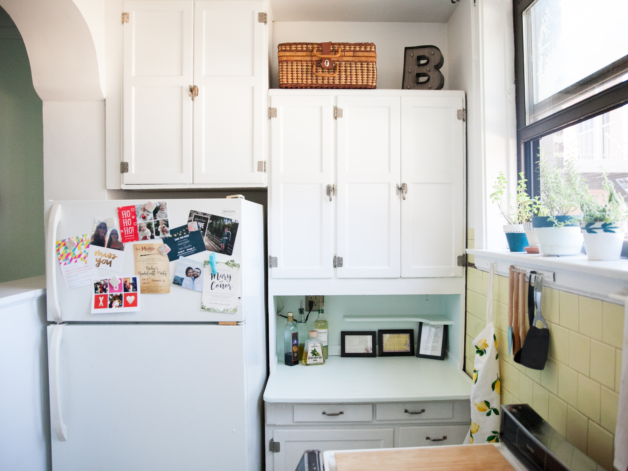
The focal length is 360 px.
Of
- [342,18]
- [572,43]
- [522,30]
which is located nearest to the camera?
[572,43]

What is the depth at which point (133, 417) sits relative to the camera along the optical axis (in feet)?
5.19

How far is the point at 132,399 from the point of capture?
1.58 metres

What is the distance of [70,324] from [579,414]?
1957 mm

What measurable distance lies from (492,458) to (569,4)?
174 centimetres

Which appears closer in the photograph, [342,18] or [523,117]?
[523,117]

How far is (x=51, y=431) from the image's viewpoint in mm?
1629

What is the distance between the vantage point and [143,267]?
5.13 ft

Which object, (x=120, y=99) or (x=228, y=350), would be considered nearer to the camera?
(x=228, y=350)

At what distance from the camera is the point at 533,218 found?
1.27 meters

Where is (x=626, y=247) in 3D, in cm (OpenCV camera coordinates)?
(102, 4, 116)

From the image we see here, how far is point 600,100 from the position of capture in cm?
124

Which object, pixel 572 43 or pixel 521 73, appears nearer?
pixel 572 43

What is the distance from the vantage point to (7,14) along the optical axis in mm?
2288

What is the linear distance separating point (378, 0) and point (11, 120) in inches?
94.5

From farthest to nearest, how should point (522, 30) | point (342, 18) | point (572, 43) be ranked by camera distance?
point (342, 18)
point (522, 30)
point (572, 43)

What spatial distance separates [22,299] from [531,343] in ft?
6.55

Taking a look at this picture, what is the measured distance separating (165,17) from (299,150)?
3.14 ft

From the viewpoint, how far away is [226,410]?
5.18 feet

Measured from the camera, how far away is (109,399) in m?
1.58

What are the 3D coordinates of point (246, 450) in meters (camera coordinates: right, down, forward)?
(-0.29, 0.93, 1.58)

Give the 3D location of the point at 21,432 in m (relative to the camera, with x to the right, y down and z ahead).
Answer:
(-1.19, 0.81, 1.53)

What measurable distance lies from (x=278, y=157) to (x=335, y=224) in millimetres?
472
